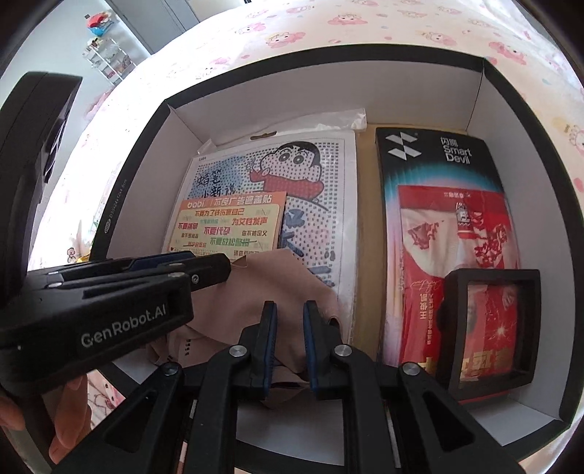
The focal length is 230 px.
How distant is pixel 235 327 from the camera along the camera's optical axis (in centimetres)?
12.2

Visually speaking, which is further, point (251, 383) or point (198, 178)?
point (198, 178)

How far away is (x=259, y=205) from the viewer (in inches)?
6.23

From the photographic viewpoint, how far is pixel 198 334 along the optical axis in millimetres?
129

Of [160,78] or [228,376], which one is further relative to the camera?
[160,78]

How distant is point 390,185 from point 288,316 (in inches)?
4.05

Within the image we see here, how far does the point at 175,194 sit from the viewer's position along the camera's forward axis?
0.201 m

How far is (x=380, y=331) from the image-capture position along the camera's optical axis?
0.370 ft

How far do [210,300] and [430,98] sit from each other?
23.0 cm

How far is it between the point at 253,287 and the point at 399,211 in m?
0.099

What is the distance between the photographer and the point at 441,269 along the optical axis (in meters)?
0.107

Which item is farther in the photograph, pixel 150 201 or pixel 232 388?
pixel 150 201

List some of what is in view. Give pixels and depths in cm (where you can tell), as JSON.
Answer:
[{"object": "beige cloth", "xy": [277, 284], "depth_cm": 12.5}, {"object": "black Smart Devil carton", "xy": [438, 160], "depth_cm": 12.5}, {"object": "small black framed case", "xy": [489, 328]}, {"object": "red packet", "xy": [456, 236], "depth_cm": 10.9}]

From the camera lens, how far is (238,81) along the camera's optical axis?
145mm

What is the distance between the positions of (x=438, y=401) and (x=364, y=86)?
200mm

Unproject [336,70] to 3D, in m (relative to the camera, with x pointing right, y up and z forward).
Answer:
(0.036, 0.136, 0.127)

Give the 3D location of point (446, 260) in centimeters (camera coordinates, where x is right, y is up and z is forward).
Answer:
(9.1, -0.6, 10.7)

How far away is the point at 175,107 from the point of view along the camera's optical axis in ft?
0.562
